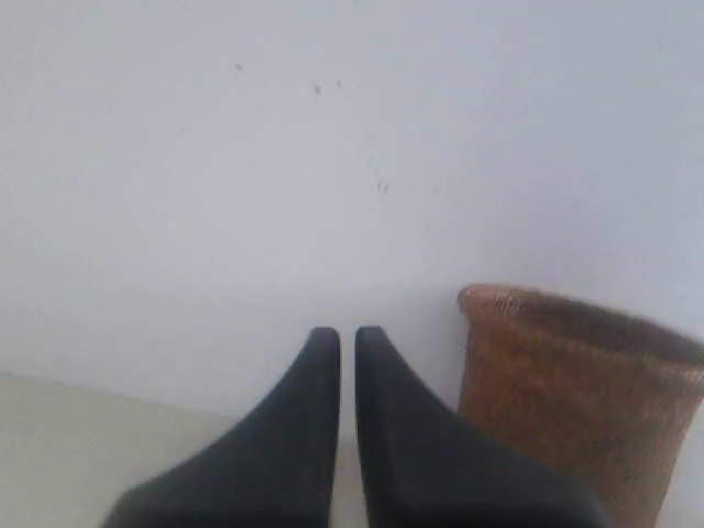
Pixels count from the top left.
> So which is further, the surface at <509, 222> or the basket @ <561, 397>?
The surface at <509, 222>.
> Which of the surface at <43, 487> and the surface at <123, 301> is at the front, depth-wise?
The surface at <43, 487>.
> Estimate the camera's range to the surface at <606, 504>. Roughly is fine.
Approx. 0.48 m.
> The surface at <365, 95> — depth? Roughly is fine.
Approx. 0.65 m.
